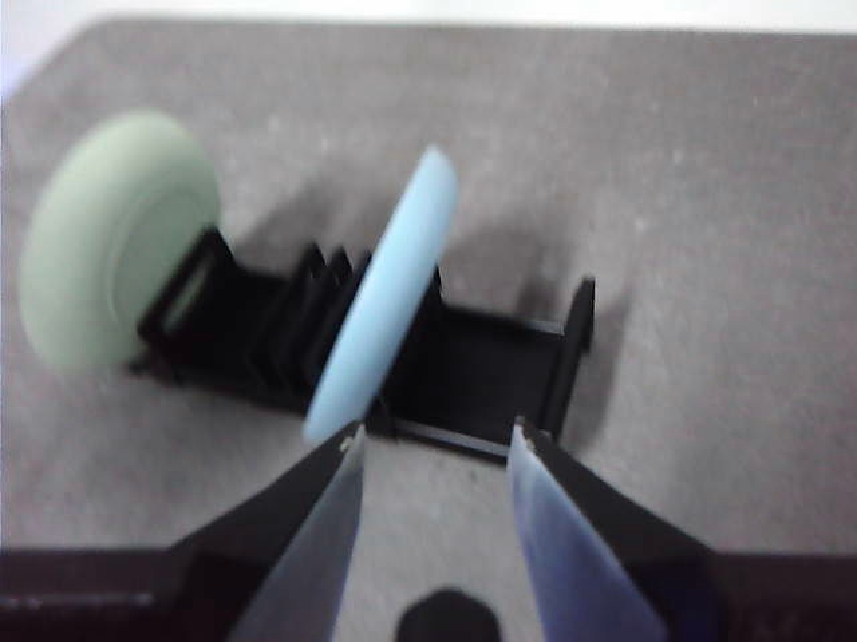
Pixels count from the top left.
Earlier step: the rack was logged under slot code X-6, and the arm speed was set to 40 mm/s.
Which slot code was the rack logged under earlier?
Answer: X-6
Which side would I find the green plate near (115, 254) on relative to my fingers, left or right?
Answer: left
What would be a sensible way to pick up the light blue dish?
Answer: Pinch its rim and lift gently
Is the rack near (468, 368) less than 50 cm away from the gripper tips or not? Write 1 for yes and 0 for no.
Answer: 1
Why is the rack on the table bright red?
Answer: The rack is actually black, not red.
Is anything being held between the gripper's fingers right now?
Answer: No, nothing
